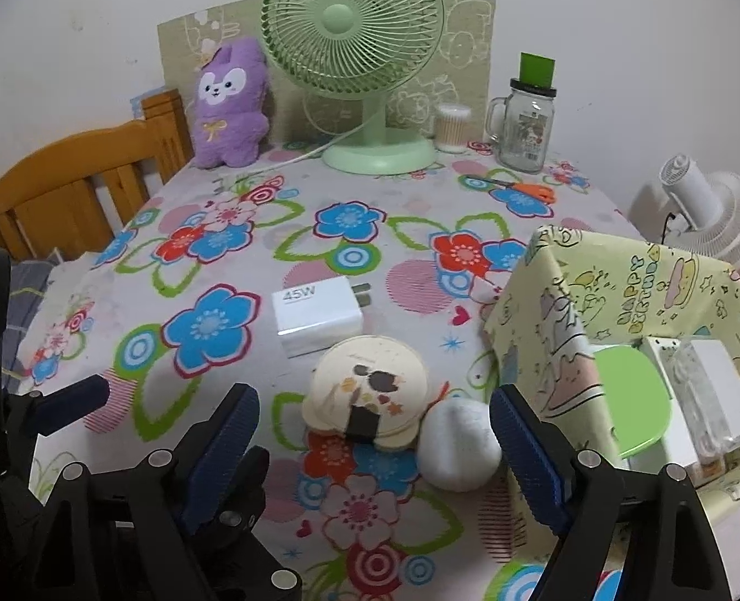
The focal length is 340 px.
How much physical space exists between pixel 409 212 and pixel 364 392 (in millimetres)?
226

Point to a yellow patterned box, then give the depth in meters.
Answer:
(651, 329), 0.185 meters

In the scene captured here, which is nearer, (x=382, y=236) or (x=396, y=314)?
(x=396, y=314)

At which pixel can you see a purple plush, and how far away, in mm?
[231, 103], 421 mm

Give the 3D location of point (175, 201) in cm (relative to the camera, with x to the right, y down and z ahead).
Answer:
(-27.5, -13.9, 40.9)

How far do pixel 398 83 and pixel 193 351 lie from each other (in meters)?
0.355

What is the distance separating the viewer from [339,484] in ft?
0.538

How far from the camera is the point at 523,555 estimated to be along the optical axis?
111 mm

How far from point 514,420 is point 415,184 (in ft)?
1.214

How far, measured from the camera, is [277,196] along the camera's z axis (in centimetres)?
39.5

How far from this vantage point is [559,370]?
0.112 metres

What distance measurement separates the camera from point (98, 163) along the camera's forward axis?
1.658 ft

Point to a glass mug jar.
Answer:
[525, 131]

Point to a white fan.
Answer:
(706, 213)

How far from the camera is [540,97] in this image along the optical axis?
0.372 meters

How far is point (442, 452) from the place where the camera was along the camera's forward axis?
0.524 feet

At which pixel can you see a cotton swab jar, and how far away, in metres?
(453, 128), 0.475 metres

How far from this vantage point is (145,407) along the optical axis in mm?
191

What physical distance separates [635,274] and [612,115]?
598mm

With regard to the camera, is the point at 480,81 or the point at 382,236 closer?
the point at 382,236

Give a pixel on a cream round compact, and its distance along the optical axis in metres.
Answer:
(368, 389), 0.197 metres

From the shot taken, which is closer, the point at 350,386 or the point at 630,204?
the point at 350,386

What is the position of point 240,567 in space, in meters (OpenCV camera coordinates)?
(-0.039, 0.079, 0.072)
